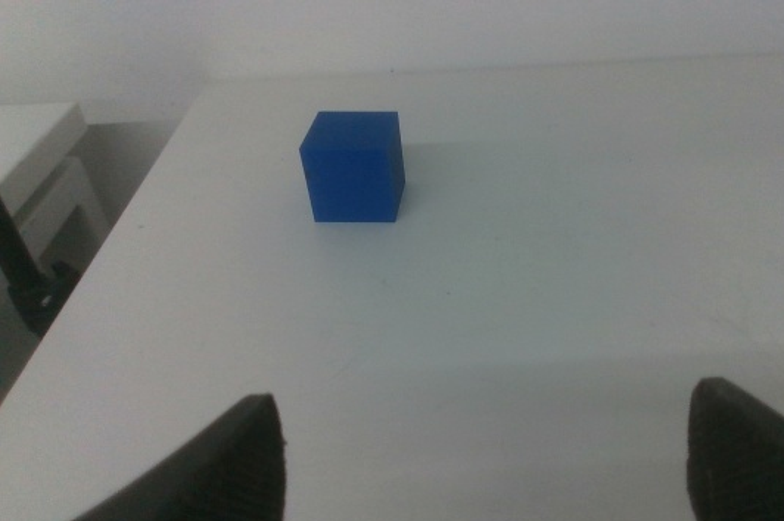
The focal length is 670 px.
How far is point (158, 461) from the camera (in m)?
0.266
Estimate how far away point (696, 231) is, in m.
0.381
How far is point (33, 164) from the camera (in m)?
0.504
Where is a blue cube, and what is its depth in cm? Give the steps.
Location: (352, 167)
Opposite edges: (352, 112), (352, 221)
Apparent span = 221 - 112 = 109 px
Physical span ≈ 6.5 cm
Distance = focal length × physical span / apparent span = 670 × 6.5 / 109 = 40.0 cm
